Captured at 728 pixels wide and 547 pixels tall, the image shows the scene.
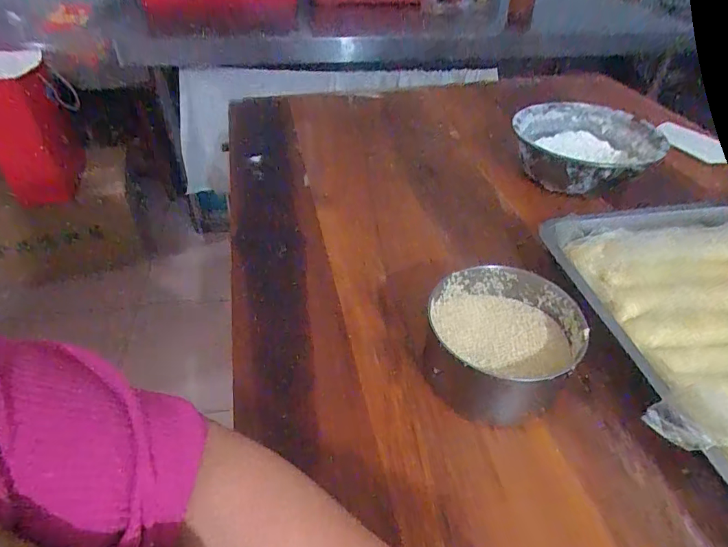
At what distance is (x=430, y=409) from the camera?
42.1cm

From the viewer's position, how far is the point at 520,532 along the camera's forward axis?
0.39 m

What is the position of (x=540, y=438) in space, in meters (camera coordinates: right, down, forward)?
(0.153, 0.143, 0.396)

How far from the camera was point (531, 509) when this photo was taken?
39.3cm

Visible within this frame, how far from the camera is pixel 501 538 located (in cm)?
39.6

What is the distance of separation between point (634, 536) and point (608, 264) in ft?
0.90

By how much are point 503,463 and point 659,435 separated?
0.13 meters

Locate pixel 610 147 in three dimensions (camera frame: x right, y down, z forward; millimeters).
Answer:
(415, -213, 771)

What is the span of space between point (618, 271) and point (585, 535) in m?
0.28

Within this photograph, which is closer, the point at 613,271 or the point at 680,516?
the point at 680,516

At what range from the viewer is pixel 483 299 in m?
0.48

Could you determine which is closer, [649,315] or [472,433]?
[472,433]

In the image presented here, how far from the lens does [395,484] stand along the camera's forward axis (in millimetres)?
424

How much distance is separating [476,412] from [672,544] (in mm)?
170

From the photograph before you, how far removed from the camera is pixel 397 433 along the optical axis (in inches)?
16.78

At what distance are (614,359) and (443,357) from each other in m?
0.14

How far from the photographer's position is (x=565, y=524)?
15.07 inches

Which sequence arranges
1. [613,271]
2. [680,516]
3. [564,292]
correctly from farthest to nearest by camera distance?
1. [613,271]
2. [564,292]
3. [680,516]

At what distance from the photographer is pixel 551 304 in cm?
45.4

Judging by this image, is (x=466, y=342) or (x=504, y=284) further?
(x=504, y=284)

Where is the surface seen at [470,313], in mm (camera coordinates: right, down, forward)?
(108, 41, 463)

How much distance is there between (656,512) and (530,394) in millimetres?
125

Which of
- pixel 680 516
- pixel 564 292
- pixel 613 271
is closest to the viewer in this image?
pixel 680 516
